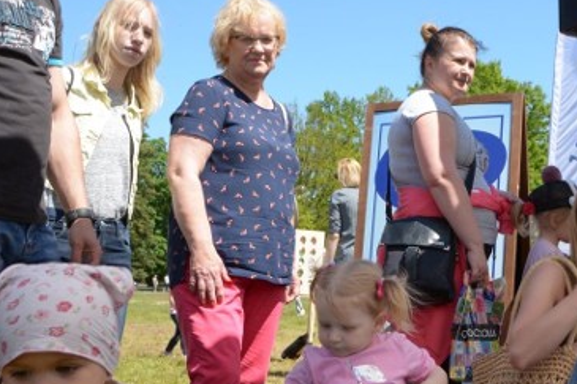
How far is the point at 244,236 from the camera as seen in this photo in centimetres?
299

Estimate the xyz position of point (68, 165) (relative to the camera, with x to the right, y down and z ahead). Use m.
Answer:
(-0.64, -0.07, 2.95)

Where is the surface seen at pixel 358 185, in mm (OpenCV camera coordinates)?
(565, -49, 7836)

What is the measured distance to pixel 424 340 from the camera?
10.0ft

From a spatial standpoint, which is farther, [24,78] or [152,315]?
[152,315]

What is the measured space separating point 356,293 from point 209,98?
83 centimetres

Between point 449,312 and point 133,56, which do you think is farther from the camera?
point 133,56

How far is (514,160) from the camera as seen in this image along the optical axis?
6026 mm

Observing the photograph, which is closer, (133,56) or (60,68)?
(60,68)

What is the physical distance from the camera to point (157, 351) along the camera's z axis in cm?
886

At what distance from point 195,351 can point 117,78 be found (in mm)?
1407

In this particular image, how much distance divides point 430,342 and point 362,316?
0.60 metres

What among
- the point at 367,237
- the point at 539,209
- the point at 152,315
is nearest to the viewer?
the point at 539,209

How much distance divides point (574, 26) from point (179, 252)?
2.58 meters

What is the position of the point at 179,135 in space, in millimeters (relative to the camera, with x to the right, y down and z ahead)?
(-317, -166, 2950)

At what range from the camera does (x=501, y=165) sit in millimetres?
6084

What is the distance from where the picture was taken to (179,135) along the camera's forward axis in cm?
295

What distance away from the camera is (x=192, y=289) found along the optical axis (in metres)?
2.91

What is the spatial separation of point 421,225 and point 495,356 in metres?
0.74

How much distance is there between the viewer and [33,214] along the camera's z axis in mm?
2619

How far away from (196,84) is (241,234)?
476 mm

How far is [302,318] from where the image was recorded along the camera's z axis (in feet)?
46.3

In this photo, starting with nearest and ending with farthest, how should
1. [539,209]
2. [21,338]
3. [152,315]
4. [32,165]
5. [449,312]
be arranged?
[21,338]
[32,165]
[449,312]
[539,209]
[152,315]
